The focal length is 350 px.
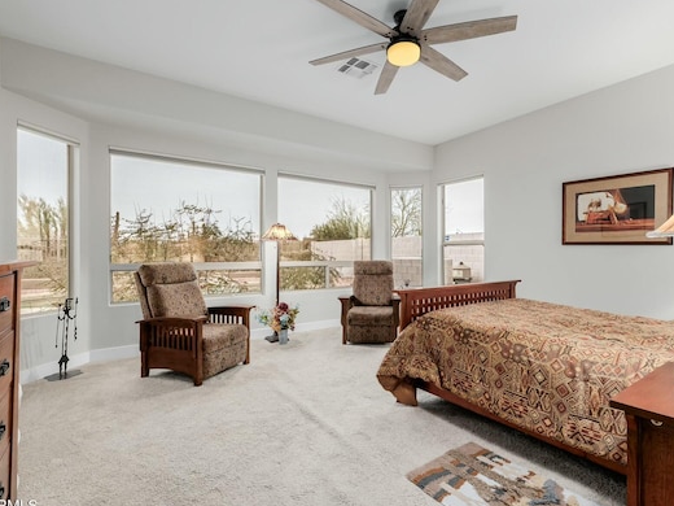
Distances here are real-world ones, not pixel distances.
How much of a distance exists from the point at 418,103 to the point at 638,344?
322cm

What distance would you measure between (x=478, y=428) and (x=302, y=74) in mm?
3345

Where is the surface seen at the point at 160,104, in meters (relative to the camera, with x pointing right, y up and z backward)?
(-1.73, 1.46, -3.60)

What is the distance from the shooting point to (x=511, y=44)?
2.79 m

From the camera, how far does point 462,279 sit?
5225 millimetres

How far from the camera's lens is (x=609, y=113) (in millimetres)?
3422

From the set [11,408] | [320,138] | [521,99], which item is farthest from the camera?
[320,138]

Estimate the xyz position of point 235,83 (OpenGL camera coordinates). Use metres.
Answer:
(-1.02, 1.72, -3.67)

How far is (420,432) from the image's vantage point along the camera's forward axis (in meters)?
2.20

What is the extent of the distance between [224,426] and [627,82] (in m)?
4.66

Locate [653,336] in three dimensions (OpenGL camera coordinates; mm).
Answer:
(1787, -471, -1858)

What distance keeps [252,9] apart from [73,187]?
2643 millimetres

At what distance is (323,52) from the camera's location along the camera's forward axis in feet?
10.1

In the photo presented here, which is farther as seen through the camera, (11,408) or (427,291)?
(427,291)

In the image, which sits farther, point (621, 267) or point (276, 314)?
point (276, 314)

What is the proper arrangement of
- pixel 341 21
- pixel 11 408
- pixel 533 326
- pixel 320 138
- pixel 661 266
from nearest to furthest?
pixel 11 408 → pixel 533 326 → pixel 341 21 → pixel 661 266 → pixel 320 138

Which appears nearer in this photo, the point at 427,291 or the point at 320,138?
the point at 427,291

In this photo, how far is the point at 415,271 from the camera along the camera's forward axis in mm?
5711

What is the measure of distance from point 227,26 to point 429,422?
323 centimetres

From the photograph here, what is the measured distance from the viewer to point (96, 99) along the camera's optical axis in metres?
3.32

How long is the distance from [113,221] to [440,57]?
147 inches

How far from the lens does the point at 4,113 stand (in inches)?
121

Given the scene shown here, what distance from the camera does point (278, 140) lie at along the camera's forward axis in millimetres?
4276
